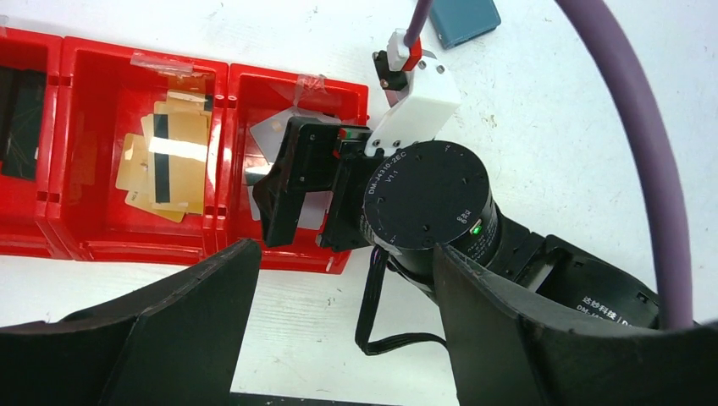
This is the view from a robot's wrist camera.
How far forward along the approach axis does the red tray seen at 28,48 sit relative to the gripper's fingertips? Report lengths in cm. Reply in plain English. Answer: 19.3 cm along the approach axis.
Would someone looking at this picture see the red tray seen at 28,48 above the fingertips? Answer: Yes.
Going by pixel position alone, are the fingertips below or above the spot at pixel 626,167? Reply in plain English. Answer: The fingertips appear below the spot at pixel 626,167 in the picture.
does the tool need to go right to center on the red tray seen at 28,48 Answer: no
